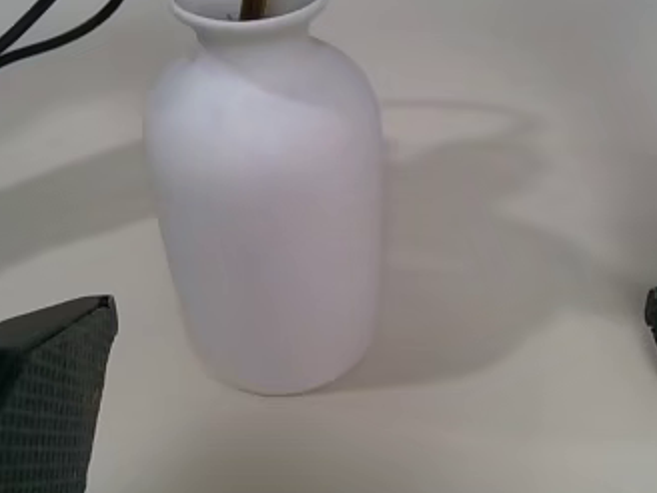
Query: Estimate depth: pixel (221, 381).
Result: ~29.1 cm
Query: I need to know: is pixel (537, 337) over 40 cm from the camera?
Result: no
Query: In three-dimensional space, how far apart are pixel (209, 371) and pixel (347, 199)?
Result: ~9.7 cm
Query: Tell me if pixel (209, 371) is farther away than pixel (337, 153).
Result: yes
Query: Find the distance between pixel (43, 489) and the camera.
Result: ~7.5 cm
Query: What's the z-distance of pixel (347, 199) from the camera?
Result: ~23.9 cm
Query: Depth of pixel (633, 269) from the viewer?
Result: ~32.7 cm
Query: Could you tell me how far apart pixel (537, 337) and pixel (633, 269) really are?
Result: ~5.9 cm
